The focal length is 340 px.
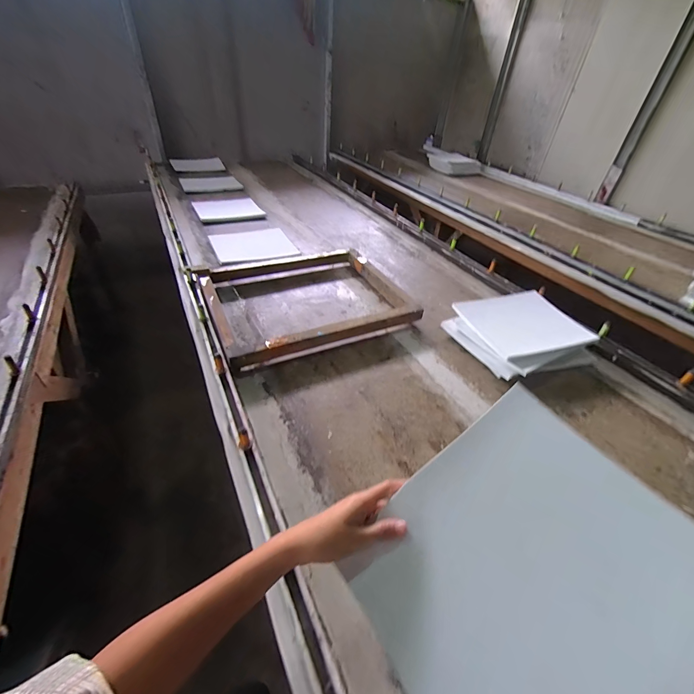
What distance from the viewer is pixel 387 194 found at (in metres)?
2.000

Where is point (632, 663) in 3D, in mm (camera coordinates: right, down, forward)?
(214, 237, 252)

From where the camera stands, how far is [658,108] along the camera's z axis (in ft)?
6.019

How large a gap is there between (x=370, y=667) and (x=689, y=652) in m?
0.300

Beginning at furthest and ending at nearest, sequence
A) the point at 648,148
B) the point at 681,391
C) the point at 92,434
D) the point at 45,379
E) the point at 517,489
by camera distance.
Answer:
the point at 648,148 > the point at 92,434 > the point at 45,379 > the point at 681,391 > the point at 517,489

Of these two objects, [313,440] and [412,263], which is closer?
[313,440]

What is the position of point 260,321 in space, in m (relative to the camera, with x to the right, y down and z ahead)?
(-0.226, -0.067, 0.876)

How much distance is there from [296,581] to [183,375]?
1432 mm

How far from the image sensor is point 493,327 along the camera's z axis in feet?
2.771

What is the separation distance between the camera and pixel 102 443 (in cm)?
110.9

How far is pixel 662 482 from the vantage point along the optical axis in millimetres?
590

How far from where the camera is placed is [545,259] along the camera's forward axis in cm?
129.9

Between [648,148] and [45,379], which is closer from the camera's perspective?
[45,379]

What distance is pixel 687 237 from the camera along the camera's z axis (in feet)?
5.209

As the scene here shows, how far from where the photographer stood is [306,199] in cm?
171.8

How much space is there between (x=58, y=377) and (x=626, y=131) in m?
2.942

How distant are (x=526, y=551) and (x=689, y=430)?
641 millimetres

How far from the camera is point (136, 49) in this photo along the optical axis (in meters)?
1.868

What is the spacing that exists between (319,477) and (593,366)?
719 mm

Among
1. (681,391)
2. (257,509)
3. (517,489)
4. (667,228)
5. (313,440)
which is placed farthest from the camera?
(667,228)

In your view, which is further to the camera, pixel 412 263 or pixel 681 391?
pixel 412 263

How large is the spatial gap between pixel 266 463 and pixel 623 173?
8.580 feet

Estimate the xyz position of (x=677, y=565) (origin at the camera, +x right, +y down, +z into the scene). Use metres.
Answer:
(0.257, 0.170, 0.262)
